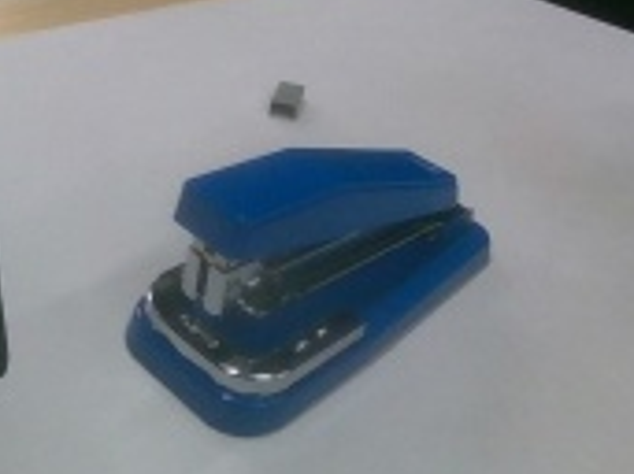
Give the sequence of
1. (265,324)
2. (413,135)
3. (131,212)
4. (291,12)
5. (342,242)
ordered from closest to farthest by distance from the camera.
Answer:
(265,324) → (342,242) → (131,212) → (413,135) → (291,12)

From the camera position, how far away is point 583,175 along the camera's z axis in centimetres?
37.4

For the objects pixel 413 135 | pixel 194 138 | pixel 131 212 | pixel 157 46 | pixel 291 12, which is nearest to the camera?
pixel 131 212

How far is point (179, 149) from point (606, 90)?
0.269 meters

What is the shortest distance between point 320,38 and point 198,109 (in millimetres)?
126

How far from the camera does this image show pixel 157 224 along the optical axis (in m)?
0.289

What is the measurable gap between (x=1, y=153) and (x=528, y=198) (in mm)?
217

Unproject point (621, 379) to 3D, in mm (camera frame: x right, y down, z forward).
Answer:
(96, 45, 260)

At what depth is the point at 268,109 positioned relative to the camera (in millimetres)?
376

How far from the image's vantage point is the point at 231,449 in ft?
0.697

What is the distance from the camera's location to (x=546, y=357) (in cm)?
26.3

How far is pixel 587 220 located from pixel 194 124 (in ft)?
0.569

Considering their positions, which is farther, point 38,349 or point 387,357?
point 387,357

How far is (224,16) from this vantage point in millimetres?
467

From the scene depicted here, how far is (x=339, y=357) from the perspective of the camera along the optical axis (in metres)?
0.233

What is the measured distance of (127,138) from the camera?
33.3cm

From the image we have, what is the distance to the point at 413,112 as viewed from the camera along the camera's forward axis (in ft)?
1.313

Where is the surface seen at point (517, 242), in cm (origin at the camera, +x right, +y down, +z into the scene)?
(7.8, 0.2, 31.7)

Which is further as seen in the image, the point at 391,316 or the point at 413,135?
the point at 413,135

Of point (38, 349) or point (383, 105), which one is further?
point (383, 105)

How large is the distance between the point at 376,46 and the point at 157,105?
16.0 cm

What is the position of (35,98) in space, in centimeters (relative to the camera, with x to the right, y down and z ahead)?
(-12.4, -6.1, 34.8)

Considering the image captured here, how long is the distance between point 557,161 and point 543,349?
0.143 metres
